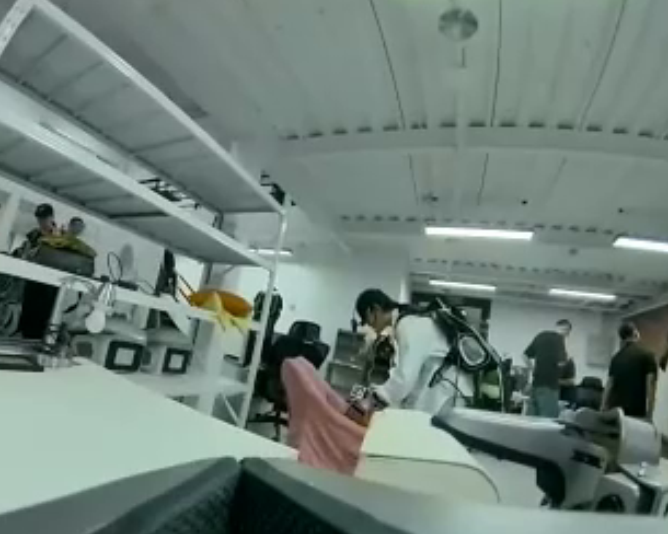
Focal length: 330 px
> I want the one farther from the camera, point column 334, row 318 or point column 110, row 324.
point column 334, row 318
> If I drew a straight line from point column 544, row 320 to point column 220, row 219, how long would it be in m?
5.35
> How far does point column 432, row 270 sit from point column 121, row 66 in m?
5.17
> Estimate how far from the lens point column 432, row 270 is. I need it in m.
5.49
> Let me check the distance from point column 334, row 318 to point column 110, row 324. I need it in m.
4.01
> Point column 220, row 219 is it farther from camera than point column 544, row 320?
no
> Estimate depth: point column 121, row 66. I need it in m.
0.93
